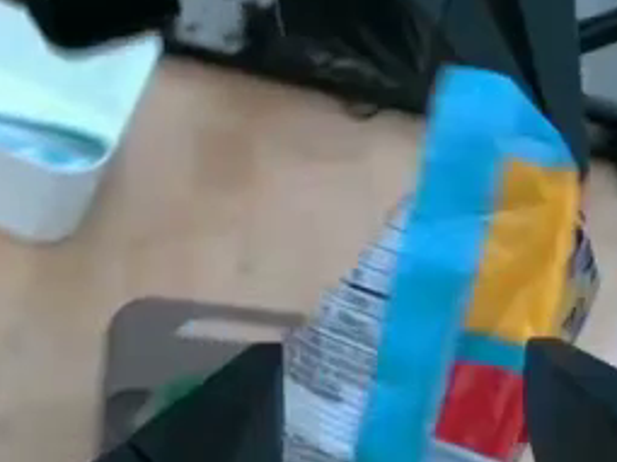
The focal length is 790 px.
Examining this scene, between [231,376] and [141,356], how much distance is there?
290mm

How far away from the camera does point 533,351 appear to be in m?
0.104

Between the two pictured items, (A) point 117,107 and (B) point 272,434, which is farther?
(A) point 117,107

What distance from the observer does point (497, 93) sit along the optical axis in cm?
12.5

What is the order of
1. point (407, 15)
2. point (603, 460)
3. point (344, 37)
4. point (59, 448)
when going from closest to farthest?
point (603, 460)
point (407, 15)
point (344, 37)
point (59, 448)

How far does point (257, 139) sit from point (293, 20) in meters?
0.418

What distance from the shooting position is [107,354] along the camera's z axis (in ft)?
1.197

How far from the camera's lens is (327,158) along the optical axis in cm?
61.4

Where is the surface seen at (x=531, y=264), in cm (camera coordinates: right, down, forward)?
(3.6, 0.5, 12.5)

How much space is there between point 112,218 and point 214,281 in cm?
7.7

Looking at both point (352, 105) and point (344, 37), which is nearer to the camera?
point (344, 37)

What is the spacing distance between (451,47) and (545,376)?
73 millimetres

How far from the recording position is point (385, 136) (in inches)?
25.90

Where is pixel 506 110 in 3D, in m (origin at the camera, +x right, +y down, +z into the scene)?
(0.032, -0.019, 0.124)

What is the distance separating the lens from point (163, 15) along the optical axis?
19.3 centimetres

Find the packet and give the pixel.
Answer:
[441,378]

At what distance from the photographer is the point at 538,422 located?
101 mm

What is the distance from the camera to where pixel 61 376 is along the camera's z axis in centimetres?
43.2
